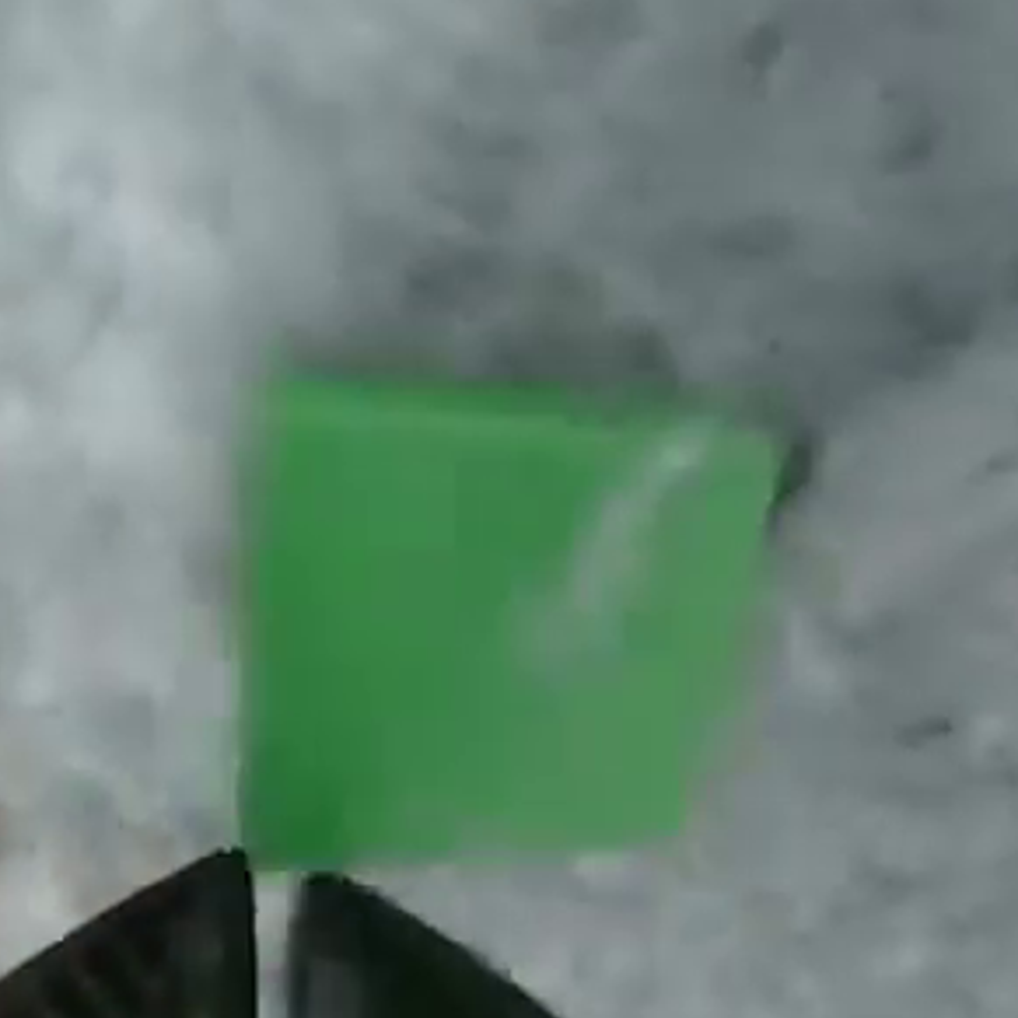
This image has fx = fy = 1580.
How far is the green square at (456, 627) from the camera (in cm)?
12.2
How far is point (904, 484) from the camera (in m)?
0.118
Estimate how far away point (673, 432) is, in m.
0.114
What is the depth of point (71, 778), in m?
0.135
